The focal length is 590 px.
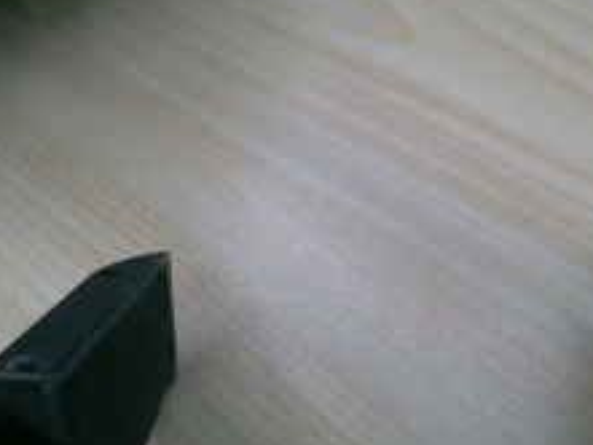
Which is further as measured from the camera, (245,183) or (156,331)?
(245,183)

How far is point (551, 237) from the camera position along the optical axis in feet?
0.371

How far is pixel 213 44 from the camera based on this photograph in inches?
5.79

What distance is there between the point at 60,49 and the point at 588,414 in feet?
0.467

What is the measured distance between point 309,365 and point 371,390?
0.012 m

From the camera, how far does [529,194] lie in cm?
11.9

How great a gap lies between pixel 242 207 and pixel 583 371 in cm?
7.2

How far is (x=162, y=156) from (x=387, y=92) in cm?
5.3

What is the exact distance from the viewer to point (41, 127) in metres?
0.137

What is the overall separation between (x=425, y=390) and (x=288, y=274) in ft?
0.110

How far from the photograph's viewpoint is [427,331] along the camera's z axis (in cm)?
10.5

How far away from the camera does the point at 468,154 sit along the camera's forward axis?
125 millimetres

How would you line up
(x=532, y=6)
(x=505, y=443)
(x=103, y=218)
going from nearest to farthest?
(x=505, y=443), (x=103, y=218), (x=532, y=6)

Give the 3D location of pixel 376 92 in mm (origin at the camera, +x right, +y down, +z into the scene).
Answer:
(19, -30, 136)

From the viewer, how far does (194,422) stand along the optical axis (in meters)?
0.100

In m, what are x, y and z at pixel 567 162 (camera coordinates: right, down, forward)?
(0.058, -0.013, 0.122)

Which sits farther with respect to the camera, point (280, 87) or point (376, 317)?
point (280, 87)

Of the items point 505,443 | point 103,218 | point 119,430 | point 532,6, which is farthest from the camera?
point 532,6

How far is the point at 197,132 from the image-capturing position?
133mm

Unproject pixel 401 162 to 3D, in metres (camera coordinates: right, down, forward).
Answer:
(0.023, -0.013, 0.125)

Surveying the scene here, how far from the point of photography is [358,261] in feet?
0.372

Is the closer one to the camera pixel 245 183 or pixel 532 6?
pixel 245 183
